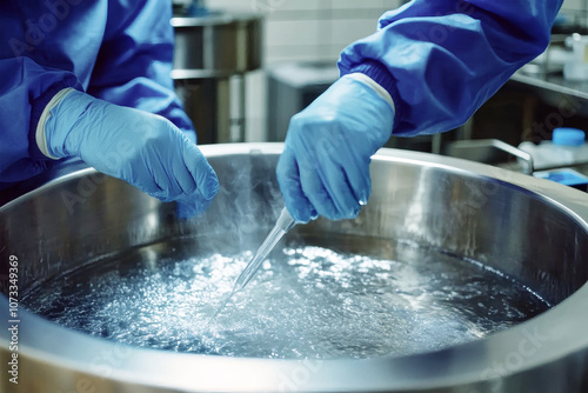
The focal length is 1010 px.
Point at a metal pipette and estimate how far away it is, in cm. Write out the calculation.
Position in the image: (260, 255)
Edge pixels: (208, 324), (289, 214)
Size in pixels = sqrt((289 - 208)**2 + (324 - 214)**2) = 137 px
Actual size ~ 13.0 cm
Distance from the camera = focal length * actual size / size in pixels = 1010 * 13.0 / 137 = 95.8 cm
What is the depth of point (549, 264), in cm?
102.2
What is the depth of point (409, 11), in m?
0.993
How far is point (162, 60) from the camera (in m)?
1.309
